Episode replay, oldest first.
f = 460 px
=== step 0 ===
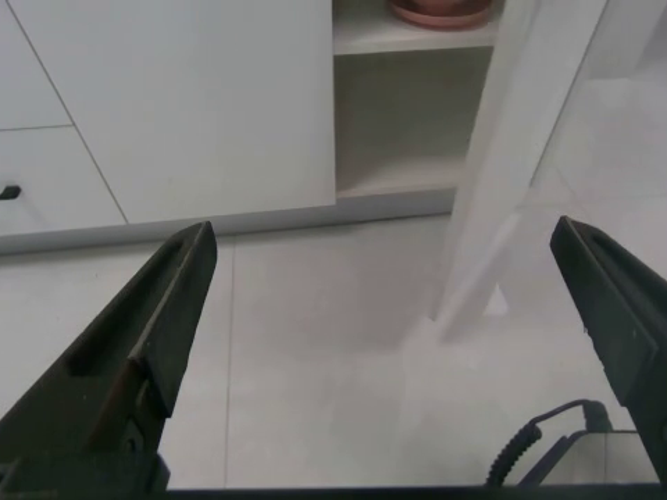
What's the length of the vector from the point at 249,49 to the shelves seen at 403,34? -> Somewhere around 219 mm.
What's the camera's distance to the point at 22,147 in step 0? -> About 705 mm.
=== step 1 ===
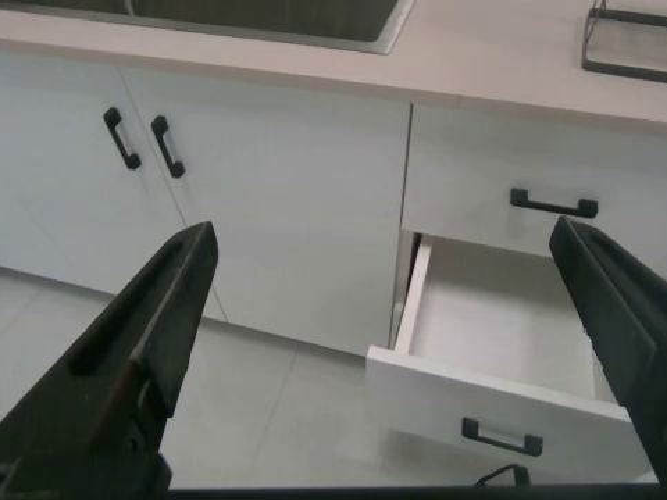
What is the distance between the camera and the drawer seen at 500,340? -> About 767 mm.
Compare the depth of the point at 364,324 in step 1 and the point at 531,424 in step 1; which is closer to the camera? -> I'd say the point at 531,424 in step 1.
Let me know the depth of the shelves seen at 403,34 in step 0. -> 654 mm or so.
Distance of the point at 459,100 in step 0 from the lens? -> 1038 mm, roughly.
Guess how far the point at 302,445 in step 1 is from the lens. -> 1019 mm.
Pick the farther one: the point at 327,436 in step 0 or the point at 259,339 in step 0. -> My answer is the point at 259,339 in step 0.
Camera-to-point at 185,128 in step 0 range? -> It's roughly 711 mm from the lens.
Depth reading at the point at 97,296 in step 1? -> Roughly 1291 mm from the viewpoint.
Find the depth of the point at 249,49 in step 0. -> Somewhere near 629 mm.
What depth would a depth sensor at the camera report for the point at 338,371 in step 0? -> The depth is 776 mm.
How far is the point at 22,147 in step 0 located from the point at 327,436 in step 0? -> Around 639 mm, point to point.
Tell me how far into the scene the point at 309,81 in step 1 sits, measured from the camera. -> Estimated at 522 mm.
